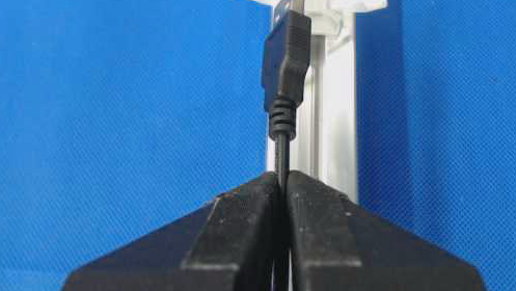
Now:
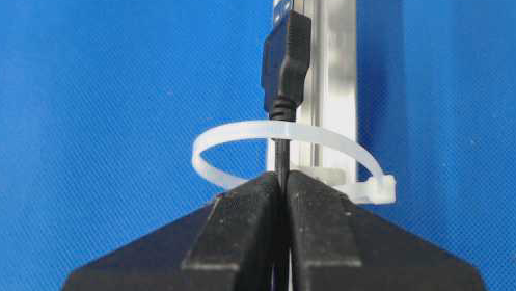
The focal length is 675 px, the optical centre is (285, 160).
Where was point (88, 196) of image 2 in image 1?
[116, 31]
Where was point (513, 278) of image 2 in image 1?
[493, 93]
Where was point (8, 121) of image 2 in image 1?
out of view
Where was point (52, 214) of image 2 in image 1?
[84, 45]
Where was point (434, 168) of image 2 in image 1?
[424, 5]
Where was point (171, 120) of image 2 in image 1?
out of view
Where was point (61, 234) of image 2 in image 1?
[93, 61]
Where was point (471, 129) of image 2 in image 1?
out of view
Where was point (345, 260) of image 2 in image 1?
on the gripper
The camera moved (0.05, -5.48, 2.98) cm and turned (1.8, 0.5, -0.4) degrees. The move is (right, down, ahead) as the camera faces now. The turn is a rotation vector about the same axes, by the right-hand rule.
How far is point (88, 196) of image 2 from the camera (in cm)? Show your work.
Match in image 1: (116, 31)
Lens distortion: small
Without the rotation = (116, 31) rotated by (-1.8, -0.5, 0.4) degrees = (112, 51)
Disparity in y = 51 − 196 = -145 px
Pixels from centre = 51 − 160 = -109 px
Depth = (focal length × move down − pixels from centre × move ahead) / disparity = (675 × (-5.48) − (-109) × 2.98) / (-145) = (-3699 − (-324.82)) / (-145) = -3374.18 / (-145) = 23.3 cm
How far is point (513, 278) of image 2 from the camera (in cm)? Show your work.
Match in image 1: (493, 93)
Lens distortion: small
Without the rotation = (493, 93) rotated by (-1.8, -0.5, 0.4) degrees = (486, 116)
Disparity in y = 116 − 278 = -162 px
Pixels from centre = 116 − 160 = -44 px
Depth = (focal length × move down − pixels from centre × move ahead) / disparity = (675 × (-5.48) − (-44) × 2.98) / (-162) = (-3699 − (-131.12)) / (-162) = -3567.88 / (-162) = 22.0 cm
